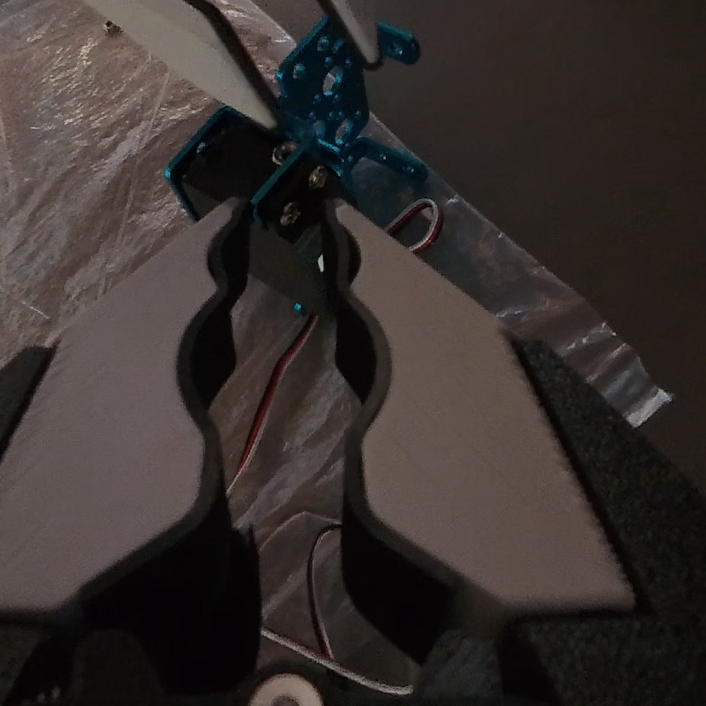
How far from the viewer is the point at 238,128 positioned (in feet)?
0.52

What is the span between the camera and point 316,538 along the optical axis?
0.17 metres

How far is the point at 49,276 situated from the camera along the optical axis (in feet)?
0.76

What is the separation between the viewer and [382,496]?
0.08m

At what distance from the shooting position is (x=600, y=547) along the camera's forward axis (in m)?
0.07
